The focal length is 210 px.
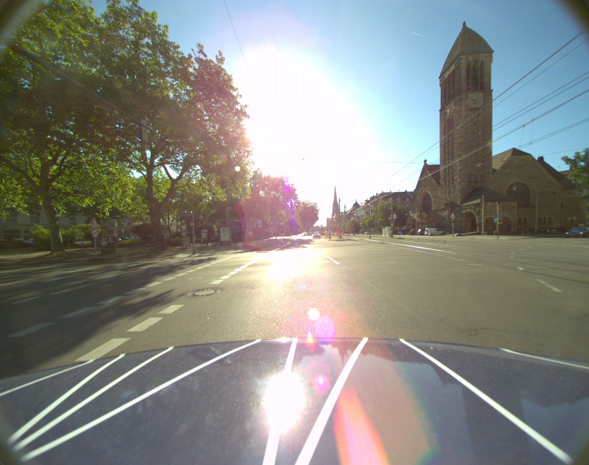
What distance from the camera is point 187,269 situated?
9304mm

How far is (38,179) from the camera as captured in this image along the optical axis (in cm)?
1738

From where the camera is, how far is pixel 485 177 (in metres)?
47.2

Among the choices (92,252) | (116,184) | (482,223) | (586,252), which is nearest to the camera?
(586,252)

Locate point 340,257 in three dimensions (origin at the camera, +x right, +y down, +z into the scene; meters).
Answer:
(2.71, 1.37, 12.46)

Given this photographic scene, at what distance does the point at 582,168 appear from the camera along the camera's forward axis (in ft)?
193

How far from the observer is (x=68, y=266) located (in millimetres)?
12929

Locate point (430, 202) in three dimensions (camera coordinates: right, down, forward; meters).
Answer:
(39.44, -9.52, 60.76)

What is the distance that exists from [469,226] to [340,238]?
34731 millimetres

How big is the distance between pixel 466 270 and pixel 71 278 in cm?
1558

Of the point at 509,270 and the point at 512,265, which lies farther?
the point at 512,265

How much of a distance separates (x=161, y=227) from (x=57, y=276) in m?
11.6

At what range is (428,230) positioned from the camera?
51.0 m

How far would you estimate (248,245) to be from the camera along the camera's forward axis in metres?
25.0

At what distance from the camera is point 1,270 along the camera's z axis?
39.6ft

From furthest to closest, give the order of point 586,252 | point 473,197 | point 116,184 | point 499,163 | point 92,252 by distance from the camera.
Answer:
point 499,163
point 473,197
point 116,184
point 92,252
point 586,252

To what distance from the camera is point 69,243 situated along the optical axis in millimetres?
22673

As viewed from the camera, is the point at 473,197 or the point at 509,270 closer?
the point at 509,270

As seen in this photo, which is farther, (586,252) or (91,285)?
(586,252)

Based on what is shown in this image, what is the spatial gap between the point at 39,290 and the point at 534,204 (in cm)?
7699

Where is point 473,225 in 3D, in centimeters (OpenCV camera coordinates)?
(4175, -213, 4850)

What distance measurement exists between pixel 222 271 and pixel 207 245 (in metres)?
17.3

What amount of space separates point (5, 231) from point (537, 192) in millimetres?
117483
